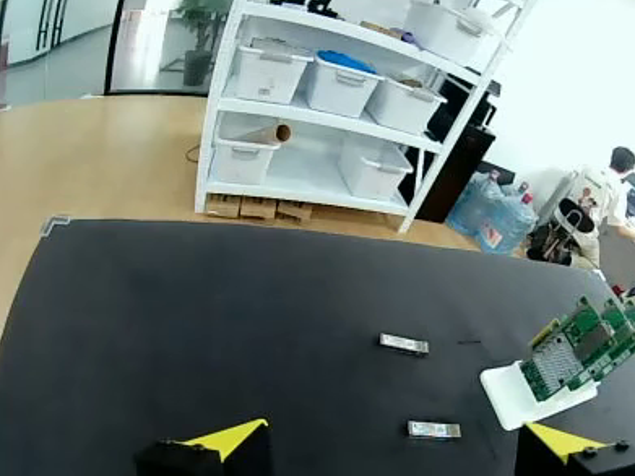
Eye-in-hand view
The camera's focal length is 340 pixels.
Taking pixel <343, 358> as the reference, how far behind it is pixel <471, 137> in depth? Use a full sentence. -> The depth of pixel <471, 137> exceeds that of pixel <343, 358> by 143 centimeters.
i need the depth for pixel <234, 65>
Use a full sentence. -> From the look of it, pixel <234, 65> is 137 centimeters from the camera.
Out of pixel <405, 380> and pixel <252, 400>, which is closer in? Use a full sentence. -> Of pixel <405, 380> and pixel <252, 400>, the one in front from the camera's view is pixel <252, 400>.
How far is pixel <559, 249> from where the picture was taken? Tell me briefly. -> Pixel <559, 249> is at a depth of 211 centimeters.
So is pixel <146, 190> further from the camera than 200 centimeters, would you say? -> Nope.
